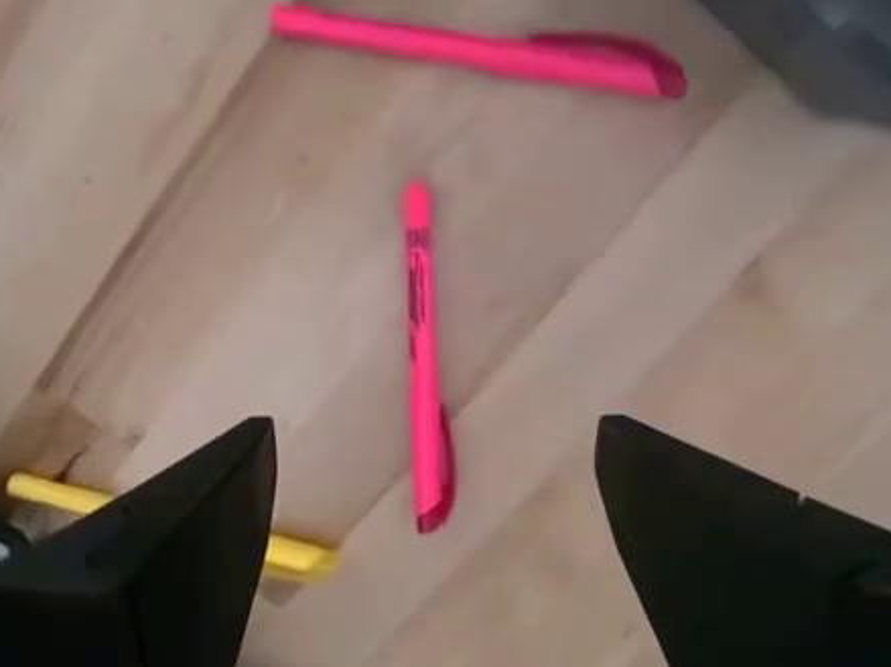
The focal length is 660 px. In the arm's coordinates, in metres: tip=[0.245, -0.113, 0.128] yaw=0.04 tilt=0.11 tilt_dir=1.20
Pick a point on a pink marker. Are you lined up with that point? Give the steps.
Pink marker: pixel (429, 422)
Going straight down, the gripper lands at: (395, 297)
Error right in the picture ≈ 0.012 m
Error up in the picture ≈ -0.048 m
Picture right, in the arm's axes = (cos(yaw), sin(yaw)) = (cos(0.04), sin(0.04)) = (0.999, 0.040)
Picture up, in the arm's axes = (-sin(yaw), cos(yaw)) = (-0.040, 0.999)
Move = error right × picture right + error up × picture up = 0.012 × (0.999, 0.040) + (-0.048) × (-0.040, 0.999) = (0.014, -0.047) m
New position = tip + move = (0.245, -0.113) + (0.014, -0.047) = (0.259, -0.160) m
Length of the move = √(0.014² + (-0.047)²) = 0.049 m
Lined up (within 0.02 m)? 0.049 ≥ 0.02, so no
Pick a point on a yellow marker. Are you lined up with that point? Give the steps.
Yellow marker: pixel (299, 562)
Going straight down, the gripper lands at: (395, 297)
Error right in the picture ≈ -0.040 m
Error up in the picture ≈ -0.109 m
Picture right, in the arm's axes = (cos(yaw), sin(yaw)) = (cos(0.04), sin(0.04)) = (0.999, 0.040)
Picture up, in the arm's axes = (-sin(yaw), cos(yaw)) = (-0.040, 0.999)
Move = error right × picture right + error up × picture up = -0.040 × (0.999, 0.040) + (-0.109) × (-0.040, 0.999) = (-0.036, -0.110) m
New position = tip + move = (0.245, -0.113) + (-0.036, -0.110) = (0.209, -0.223) m
Length of the move = √((-0.036)² + (-0.110)²) = 0.116 m
Lined up (within 0.02 m)? 0.116 ≥ 0.02, so no
